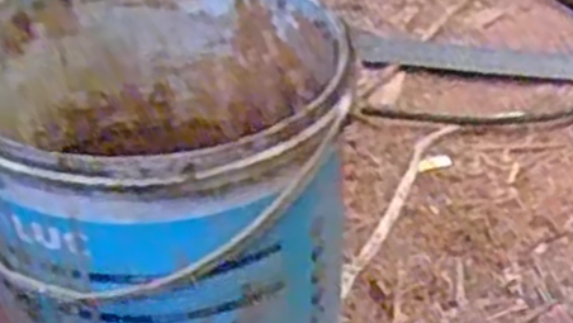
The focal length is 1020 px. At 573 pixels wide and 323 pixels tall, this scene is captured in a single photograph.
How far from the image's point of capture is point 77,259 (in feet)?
1.38

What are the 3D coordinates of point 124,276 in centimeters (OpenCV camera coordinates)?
(-6.5, 4.7, 42.1)

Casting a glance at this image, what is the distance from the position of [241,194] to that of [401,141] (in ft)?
1.15

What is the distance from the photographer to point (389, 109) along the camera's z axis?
0.78m

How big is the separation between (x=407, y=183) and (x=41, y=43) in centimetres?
26.9

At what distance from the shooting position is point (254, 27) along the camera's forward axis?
54.2 centimetres

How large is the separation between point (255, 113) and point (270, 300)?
14.8 centimetres

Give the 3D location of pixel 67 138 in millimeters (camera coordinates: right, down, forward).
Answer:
(-118, -12, 571)

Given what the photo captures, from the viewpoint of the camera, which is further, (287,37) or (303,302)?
(287,37)

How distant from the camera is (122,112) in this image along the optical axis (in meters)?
0.58

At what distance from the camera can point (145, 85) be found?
22.48 inches

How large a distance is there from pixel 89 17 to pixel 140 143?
0.280ft

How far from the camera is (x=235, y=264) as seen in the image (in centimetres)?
43.1

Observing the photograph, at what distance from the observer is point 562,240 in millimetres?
653

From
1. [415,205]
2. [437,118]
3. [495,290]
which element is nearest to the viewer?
[495,290]

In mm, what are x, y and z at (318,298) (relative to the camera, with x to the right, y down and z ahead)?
(16, 66, 490)

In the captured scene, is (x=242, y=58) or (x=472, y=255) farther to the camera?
(x=472, y=255)

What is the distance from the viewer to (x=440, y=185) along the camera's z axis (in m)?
0.69

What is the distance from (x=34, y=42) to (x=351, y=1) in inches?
17.51

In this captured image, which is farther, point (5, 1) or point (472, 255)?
point (472, 255)

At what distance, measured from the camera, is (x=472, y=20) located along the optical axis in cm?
92.9

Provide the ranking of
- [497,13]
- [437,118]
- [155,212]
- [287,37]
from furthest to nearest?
[497,13], [437,118], [287,37], [155,212]

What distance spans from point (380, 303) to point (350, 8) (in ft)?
1.25
